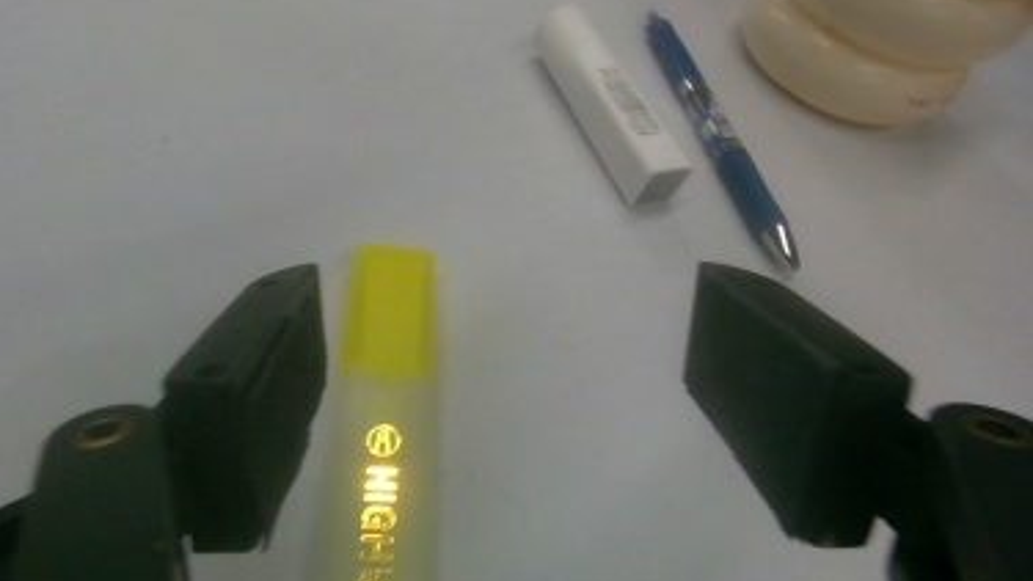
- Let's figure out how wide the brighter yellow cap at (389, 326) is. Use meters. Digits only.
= 0.023
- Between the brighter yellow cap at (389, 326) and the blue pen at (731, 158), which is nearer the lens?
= brighter yellow cap
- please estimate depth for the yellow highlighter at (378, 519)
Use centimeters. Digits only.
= 13.0
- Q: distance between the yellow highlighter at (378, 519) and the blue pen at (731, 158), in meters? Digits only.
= 0.184
